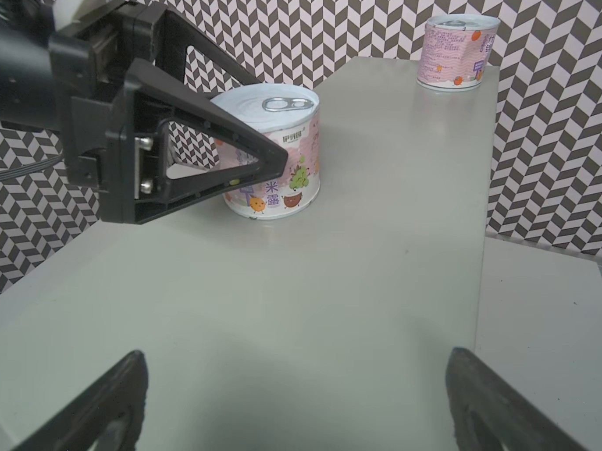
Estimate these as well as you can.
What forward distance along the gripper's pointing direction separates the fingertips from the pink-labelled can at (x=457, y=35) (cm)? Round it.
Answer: Roughly 27 centimetres.
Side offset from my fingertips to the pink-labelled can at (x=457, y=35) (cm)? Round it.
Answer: Maybe 17 centimetres right.
